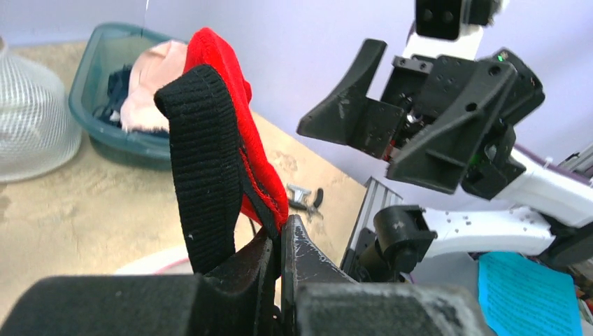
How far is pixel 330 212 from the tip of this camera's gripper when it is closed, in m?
0.474

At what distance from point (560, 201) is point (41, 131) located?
656mm

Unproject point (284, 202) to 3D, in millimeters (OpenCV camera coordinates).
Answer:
(-6, 13, 119)

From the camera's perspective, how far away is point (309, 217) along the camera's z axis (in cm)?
57.4

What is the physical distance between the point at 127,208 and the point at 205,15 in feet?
1.760

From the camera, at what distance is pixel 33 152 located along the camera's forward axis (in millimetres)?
353

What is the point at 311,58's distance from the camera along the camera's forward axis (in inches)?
27.08

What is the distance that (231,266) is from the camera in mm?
86

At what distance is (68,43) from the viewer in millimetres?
619

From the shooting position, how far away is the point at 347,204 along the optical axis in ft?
2.168

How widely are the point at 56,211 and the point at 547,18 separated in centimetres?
80.8

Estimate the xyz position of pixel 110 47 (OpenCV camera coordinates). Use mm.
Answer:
(-361, -233, 563)

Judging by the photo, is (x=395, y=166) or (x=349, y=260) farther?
(x=349, y=260)

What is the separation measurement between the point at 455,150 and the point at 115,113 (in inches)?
19.01

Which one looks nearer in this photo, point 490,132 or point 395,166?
point 395,166

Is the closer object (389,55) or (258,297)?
(258,297)

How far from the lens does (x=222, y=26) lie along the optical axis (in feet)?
2.390

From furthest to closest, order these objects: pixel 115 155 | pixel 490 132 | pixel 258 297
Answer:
pixel 115 155 > pixel 490 132 > pixel 258 297

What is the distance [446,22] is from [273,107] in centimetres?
56.0

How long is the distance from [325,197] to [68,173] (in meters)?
0.443

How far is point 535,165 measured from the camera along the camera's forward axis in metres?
0.370

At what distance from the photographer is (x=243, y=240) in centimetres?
46.7

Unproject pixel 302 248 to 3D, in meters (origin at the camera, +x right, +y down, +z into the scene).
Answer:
(0.000, 0.026, 0.102)

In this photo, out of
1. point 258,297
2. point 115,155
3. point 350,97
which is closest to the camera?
point 258,297

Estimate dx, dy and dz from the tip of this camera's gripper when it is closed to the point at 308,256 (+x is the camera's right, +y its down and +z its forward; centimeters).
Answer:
(1.0, 0.2, -5.4)

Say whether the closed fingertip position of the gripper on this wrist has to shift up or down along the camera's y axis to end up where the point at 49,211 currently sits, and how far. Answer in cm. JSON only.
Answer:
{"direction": "down", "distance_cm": 2.5}

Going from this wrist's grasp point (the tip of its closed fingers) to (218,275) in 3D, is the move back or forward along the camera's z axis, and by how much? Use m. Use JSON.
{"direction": "back", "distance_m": 0.069}
